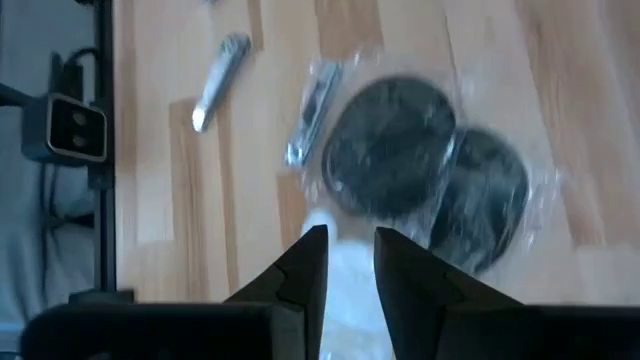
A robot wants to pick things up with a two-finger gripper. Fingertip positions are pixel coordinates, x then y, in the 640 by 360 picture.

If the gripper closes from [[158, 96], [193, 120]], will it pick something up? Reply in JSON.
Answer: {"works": false, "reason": "slips"}

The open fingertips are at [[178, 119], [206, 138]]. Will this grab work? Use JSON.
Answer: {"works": false, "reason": "slips"}

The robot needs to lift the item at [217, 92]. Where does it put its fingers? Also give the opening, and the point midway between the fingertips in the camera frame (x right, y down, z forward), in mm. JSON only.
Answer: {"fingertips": [[204, 74], [238, 89]], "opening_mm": 35, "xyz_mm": [-78, -78, 254]}

